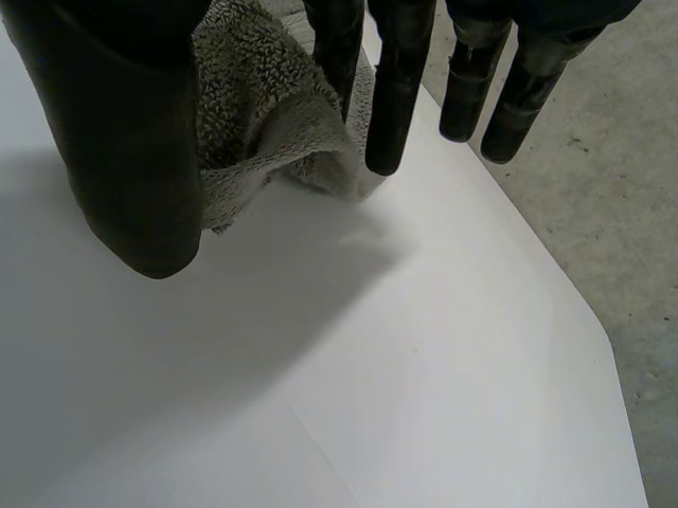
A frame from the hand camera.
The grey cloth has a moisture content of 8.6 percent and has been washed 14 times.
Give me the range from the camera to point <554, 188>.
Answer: about 56 centimetres
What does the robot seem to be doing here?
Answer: It seems to be reaching for or handling a grey cloth on a white table.
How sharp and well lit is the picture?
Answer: It is a little soft and grainy, with a bright white surface and a very dark hand.
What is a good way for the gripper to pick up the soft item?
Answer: Pinch a raised fold of the cloth between the thumb and fingers, then lift it slowly.
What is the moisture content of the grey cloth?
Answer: The moisture content of the grey cloth is 8.6 percent.
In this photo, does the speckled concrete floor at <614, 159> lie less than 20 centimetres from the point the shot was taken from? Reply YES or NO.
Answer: NO
